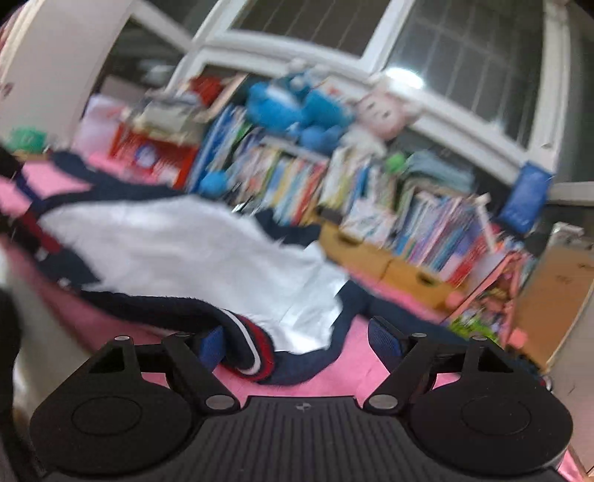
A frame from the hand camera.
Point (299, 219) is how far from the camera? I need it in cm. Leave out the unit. 73.4
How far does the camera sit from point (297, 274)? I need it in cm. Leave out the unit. 44.4
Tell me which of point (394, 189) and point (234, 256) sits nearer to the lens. point (234, 256)
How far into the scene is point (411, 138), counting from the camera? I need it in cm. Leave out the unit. 79.5
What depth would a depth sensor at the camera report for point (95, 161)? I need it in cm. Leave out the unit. 64.8
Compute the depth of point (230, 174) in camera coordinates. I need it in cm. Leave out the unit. 73.6
